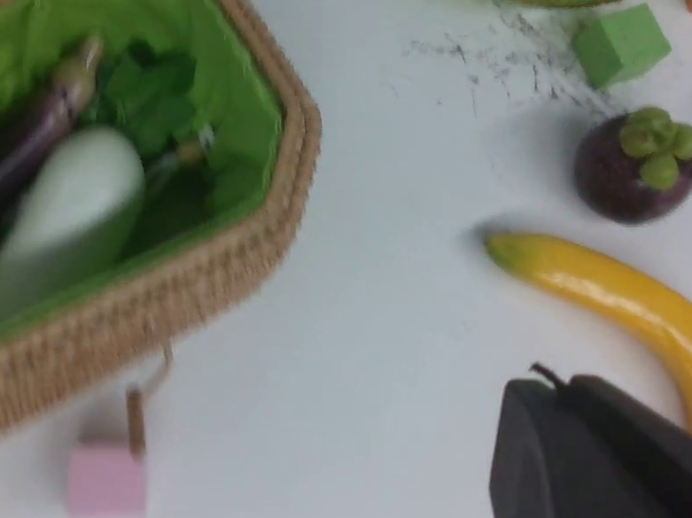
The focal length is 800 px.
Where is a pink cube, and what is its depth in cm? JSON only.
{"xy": [105, 470], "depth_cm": 38.0}
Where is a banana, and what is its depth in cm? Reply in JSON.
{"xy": [550, 262], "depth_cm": 43.5}
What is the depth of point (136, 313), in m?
0.317
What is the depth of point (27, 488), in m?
0.409
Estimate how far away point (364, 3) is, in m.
0.507
